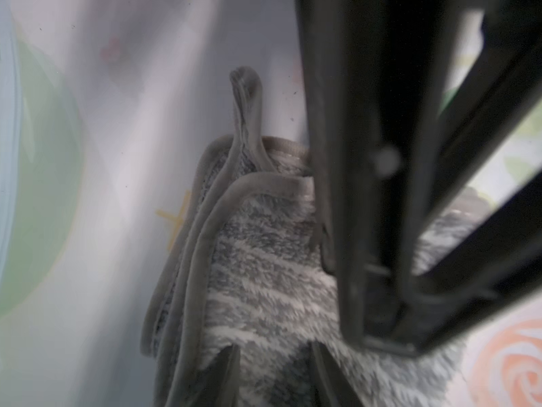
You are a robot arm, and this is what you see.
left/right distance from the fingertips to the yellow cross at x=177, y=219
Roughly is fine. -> 5 cm left
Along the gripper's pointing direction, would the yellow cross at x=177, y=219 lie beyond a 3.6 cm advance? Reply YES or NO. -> YES
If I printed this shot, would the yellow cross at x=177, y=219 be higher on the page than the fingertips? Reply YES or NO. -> YES
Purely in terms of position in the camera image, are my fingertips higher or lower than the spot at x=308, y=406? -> higher
